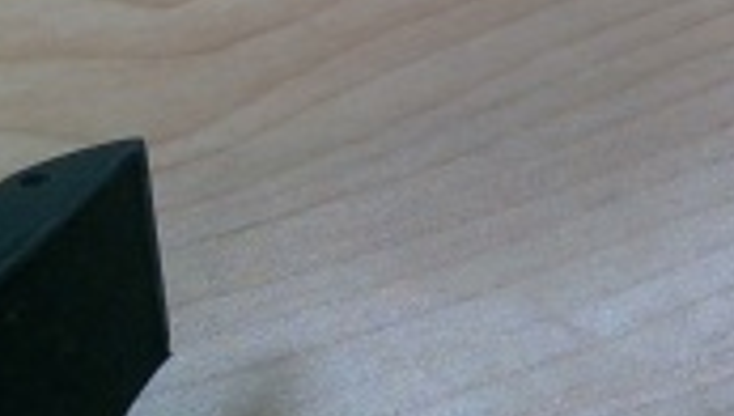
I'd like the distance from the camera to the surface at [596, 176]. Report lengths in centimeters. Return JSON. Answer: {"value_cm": 11.7}
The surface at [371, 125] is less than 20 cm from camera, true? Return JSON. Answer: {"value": true}
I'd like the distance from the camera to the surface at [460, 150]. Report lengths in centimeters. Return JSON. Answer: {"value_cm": 12.3}
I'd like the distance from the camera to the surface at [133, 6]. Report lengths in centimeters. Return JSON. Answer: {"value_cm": 14.3}
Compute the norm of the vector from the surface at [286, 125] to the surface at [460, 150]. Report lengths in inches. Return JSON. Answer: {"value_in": 1.0}
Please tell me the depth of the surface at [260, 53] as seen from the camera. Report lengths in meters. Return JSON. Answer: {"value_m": 0.136}
